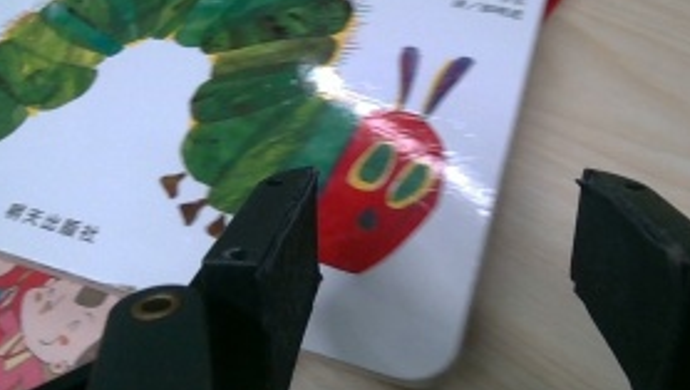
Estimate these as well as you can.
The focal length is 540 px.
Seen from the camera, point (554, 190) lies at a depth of 14.1cm.
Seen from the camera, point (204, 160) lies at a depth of 13.5cm.
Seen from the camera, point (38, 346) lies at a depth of 13.5cm.
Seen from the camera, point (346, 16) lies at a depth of 15.1cm.
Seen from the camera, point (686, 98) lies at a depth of 14.7cm.
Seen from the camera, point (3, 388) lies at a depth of 13.2cm.
